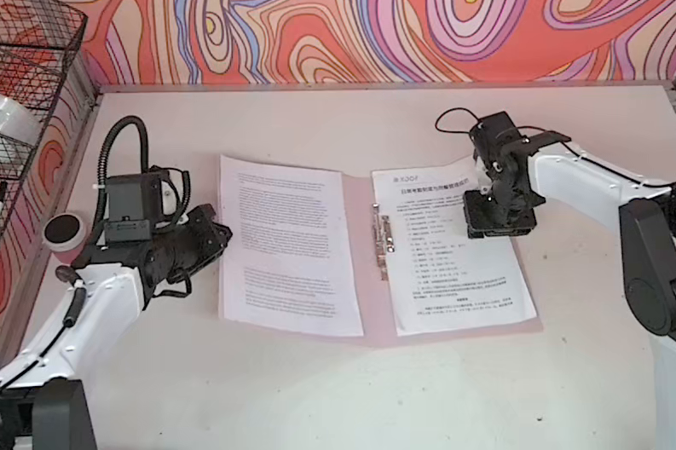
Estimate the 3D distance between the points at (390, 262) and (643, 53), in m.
0.68
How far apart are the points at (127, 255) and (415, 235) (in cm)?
50.3
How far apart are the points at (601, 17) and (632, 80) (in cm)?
18.9
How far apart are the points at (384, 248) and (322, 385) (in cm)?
22.8
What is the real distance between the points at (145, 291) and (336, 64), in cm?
70.4
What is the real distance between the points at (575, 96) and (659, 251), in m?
0.76
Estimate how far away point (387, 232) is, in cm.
101.2
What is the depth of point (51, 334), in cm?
50.6
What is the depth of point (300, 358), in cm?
89.9
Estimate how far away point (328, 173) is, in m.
1.08
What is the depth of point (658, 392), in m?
0.64
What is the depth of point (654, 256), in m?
0.56
